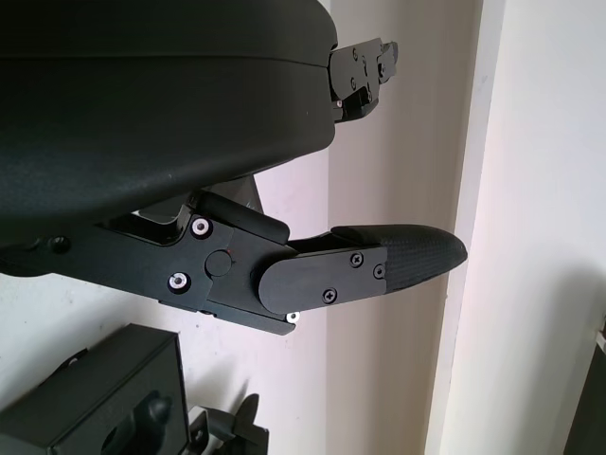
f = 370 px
**Please tell me the depth of the point at (388, 438) as seen from the camera. (Unit: metres)**
0.660

**Range to the point at (284, 420), in metres?**
0.489

**Which one is closer to the lens, the point at (526, 210) or the point at (172, 352), in this image?**
point at (172, 352)

**Need to know how much deeper the point at (472, 427) is than the point at (145, 345). (Unit: metres)**
0.426

**Depth of the point at (330, 215) from the viewer, in metres?**
0.560

**What's the spatial distance between the point at (526, 210) and the point at (472, 427), in metres?**
0.380

**Based on this photo, what's the distance between the point at (172, 352) and the point at (145, 345), in metres?**
0.015

